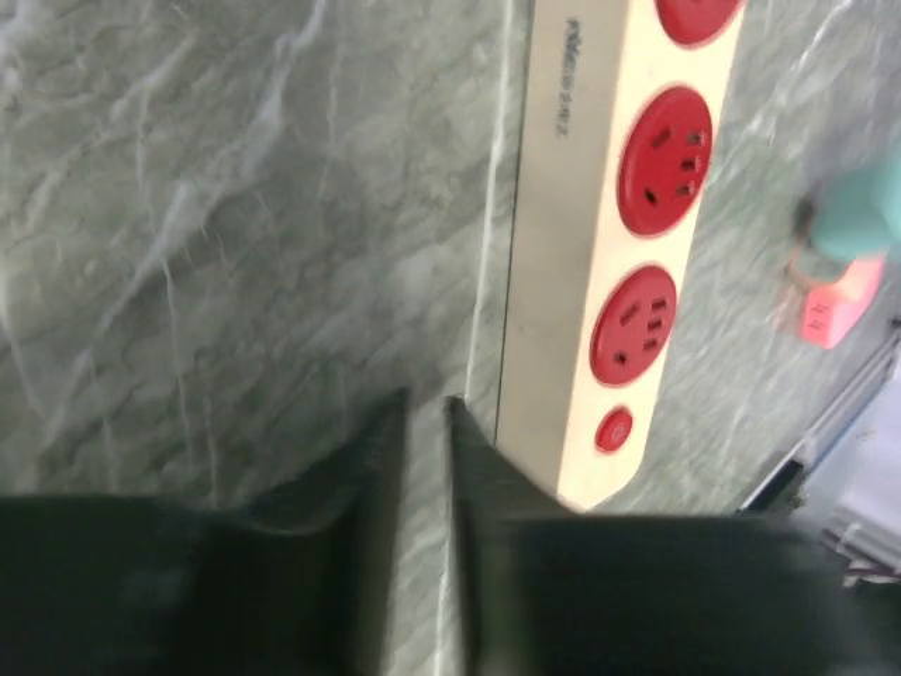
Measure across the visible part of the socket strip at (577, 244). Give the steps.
Actual size ≈ 5.1 cm
Endpoints: (512, 237), (687, 257)
Size in pixels = sqrt((687 - 512)^2 + (257 - 237)^2) = 176 px
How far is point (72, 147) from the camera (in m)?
0.088
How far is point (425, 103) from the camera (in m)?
0.124
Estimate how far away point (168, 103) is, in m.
0.094
